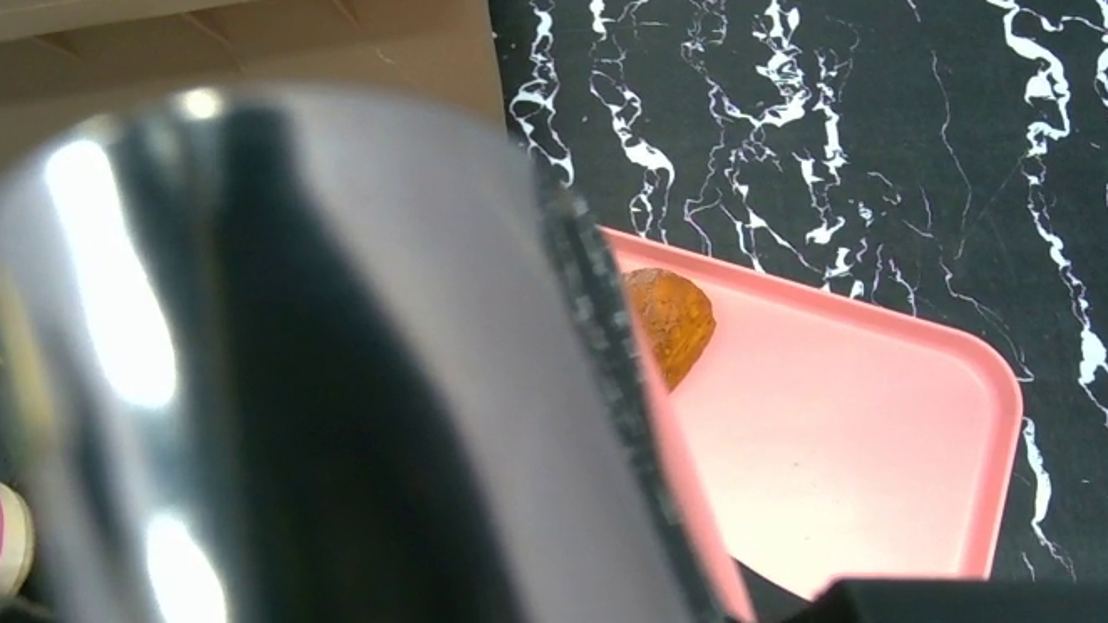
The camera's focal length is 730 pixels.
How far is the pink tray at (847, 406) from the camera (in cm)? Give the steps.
True size ≈ 13.6 cm
Opposite edges: (749, 565), (828, 295)
Size in pixels = sqrt((828 - 749)^2 + (565 - 295)^2) = 281 px
Distance from the camera = focal length * true size / size in pixels = 730 * 13.6 / 281 = 35.3 cm
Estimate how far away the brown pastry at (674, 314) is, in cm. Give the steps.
True size ≈ 4.9 cm
Opposite edges: (654, 268), (696, 361)
Size in pixels = sqrt((696 - 654)^2 + (361 - 268)^2) = 102 px
Distance from the camera = focal length * true size / size in pixels = 730 * 4.9 / 102 = 35.1 cm
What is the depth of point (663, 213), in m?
0.39
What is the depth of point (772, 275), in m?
0.35
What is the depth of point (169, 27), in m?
0.28
